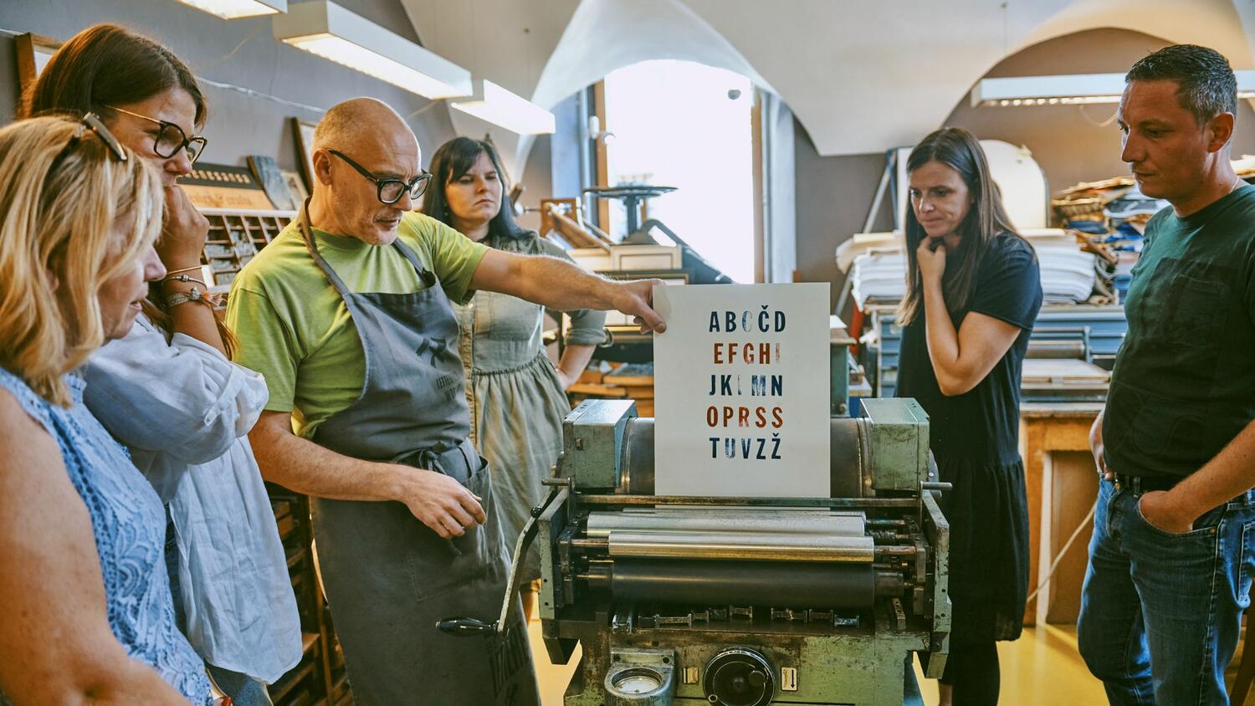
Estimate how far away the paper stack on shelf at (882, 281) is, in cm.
322.7
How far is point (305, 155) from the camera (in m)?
4.074
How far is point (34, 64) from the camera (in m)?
2.619
